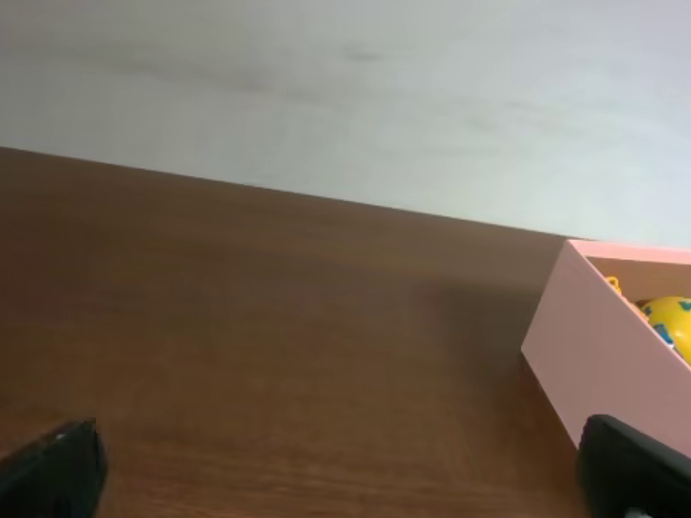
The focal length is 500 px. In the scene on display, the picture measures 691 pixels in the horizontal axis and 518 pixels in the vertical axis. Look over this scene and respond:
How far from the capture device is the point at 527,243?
0.592 meters

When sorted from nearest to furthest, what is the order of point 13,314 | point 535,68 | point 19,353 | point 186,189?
point 19,353 < point 13,314 < point 535,68 < point 186,189

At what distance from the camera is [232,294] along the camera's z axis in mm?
421

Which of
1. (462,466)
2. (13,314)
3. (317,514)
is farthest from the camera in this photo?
(13,314)

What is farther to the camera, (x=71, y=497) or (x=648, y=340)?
(x=648, y=340)

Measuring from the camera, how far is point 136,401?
30.8 cm

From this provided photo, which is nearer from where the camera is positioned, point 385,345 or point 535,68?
point 385,345

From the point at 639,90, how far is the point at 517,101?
5.09 inches

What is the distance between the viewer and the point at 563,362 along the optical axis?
352 millimetres

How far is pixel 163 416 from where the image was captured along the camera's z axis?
11.85 inches

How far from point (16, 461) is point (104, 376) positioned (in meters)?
0.275

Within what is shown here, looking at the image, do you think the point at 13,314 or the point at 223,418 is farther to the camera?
the point at 13,314

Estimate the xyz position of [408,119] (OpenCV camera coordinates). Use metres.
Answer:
(0.073, -0.159, 0.579)

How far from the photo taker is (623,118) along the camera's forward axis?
22.00 inches

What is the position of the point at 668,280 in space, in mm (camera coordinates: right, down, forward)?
(249, 17, 383)

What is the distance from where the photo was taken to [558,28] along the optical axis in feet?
1.713

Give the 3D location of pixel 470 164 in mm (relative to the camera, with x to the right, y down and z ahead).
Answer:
(148, -112, 598)

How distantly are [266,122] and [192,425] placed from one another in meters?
0.394

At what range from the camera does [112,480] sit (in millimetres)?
260

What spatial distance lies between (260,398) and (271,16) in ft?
1.353

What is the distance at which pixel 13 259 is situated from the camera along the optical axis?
0.423 m

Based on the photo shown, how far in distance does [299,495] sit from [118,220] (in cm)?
35.7

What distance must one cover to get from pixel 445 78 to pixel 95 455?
1.778 ft
